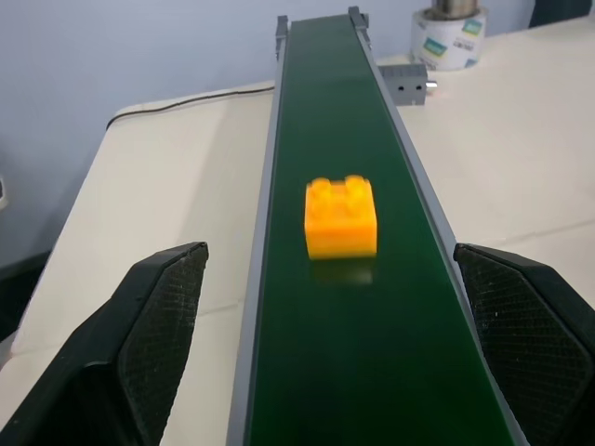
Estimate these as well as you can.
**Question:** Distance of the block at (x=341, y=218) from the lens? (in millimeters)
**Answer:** Roughly 152 millimeters

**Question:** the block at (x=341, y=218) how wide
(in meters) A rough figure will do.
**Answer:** Roughly 0.03 meters

